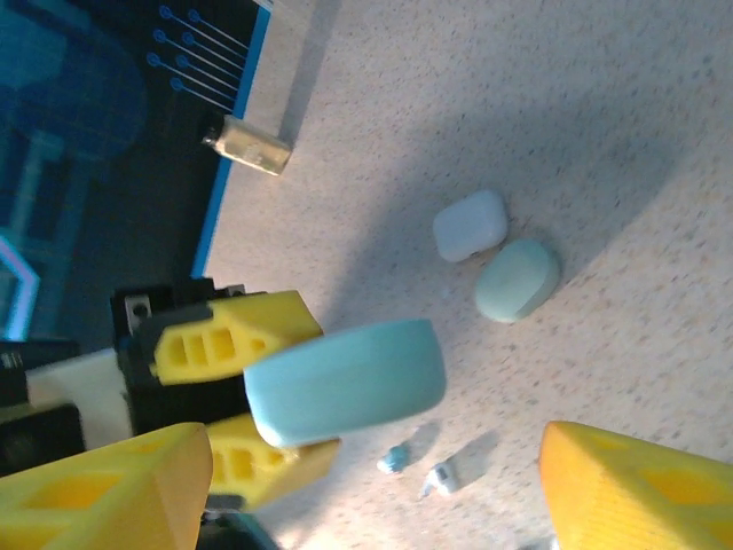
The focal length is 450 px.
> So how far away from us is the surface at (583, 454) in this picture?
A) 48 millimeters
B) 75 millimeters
B)
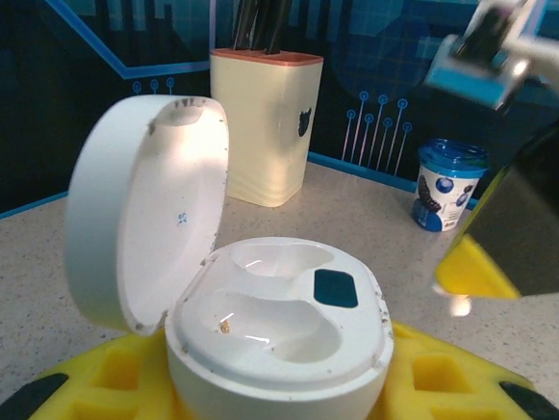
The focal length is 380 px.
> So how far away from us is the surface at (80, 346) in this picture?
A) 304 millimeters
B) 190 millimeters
A)
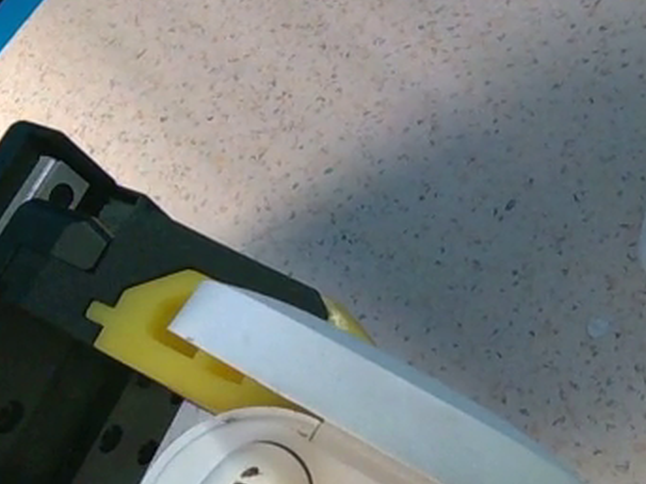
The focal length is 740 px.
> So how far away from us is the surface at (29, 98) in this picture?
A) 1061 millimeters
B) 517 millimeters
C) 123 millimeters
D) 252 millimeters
B)
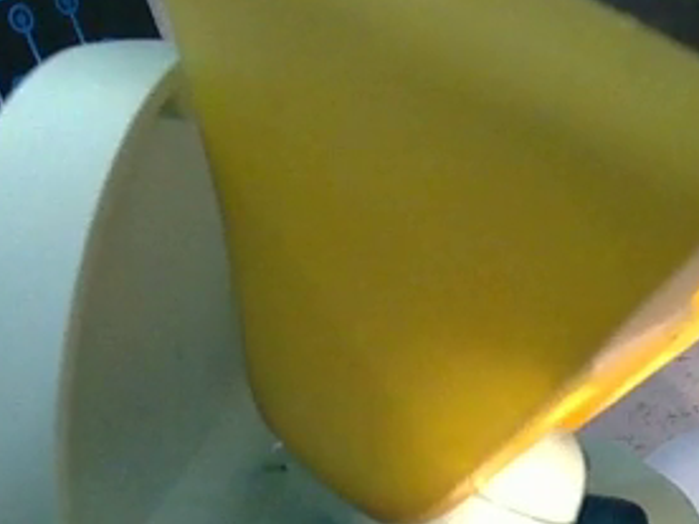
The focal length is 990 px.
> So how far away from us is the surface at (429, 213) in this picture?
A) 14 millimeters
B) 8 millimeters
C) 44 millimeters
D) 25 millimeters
C)
